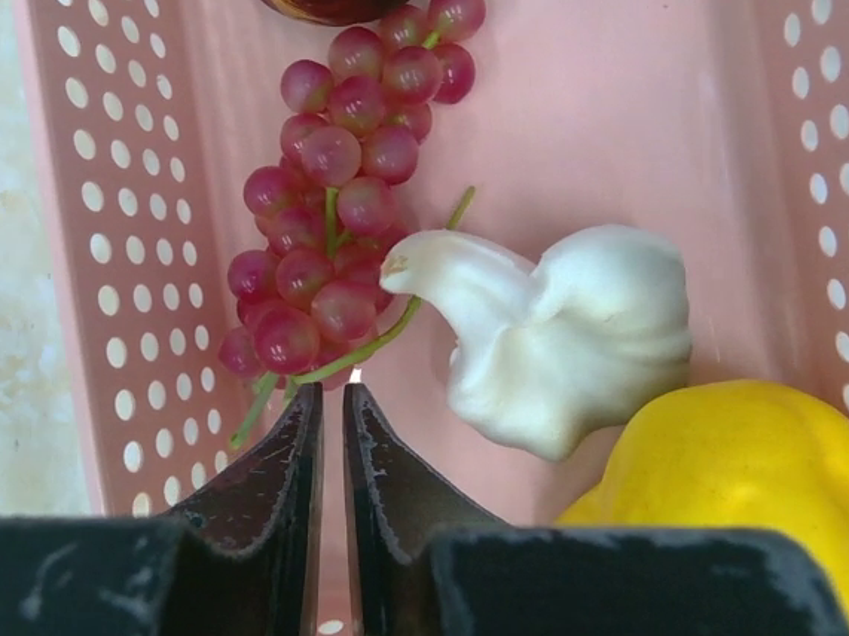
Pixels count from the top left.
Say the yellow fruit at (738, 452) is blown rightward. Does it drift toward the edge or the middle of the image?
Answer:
the edge
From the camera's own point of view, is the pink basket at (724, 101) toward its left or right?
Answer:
right
